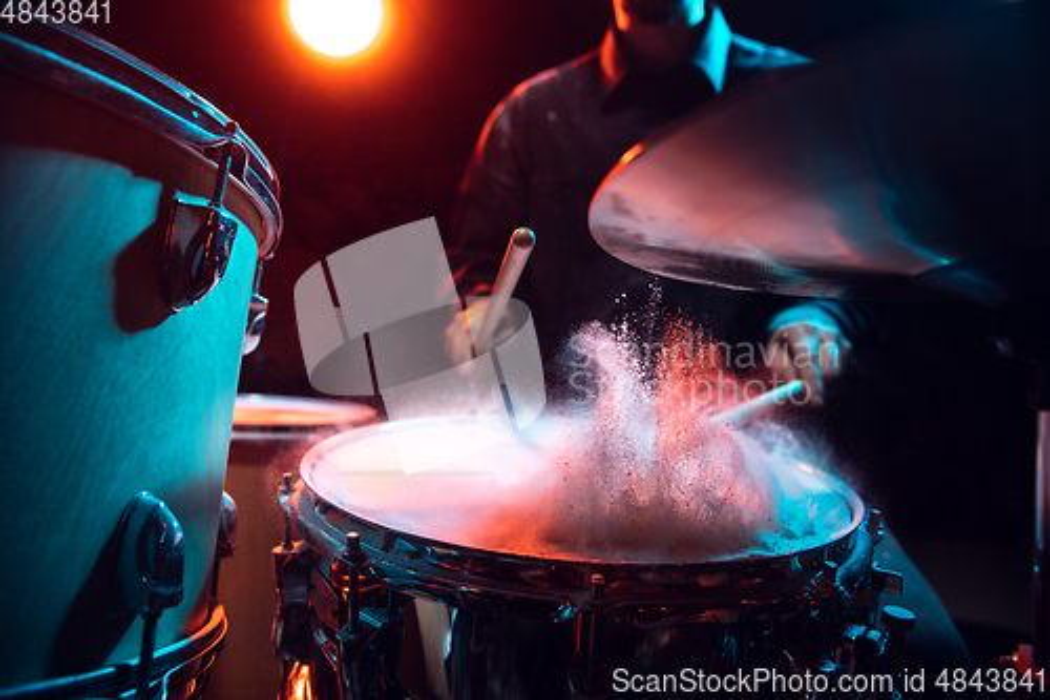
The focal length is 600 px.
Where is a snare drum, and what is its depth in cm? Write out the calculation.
Pixel: (547, 587)
Opposite edges: (278, 558), (887, 633)
Apparent size = sqrt((887 - 278)^2 + (633 - 558)^2) = 614 px
True size ≈ 38.5 cm
Distance from the camera = focal length * true size / apparent size = 600 * 38.5 / 614 = 37.6 cm
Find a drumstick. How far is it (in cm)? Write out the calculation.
Pixel: (505, 284)
Opposite edges: (477, 354), (528, 230)
Apparent size = sqrt((528 - 477)^2 + (354 - 230)^2) = 134 px
True size ≈ 11.3 cm
Distance from the camera = focal length * true size / apparent size = 600 * 11.3 / 134 = 50.6 cm
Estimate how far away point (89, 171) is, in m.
0.313
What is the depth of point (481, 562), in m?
0.362
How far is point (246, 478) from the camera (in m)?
0.677
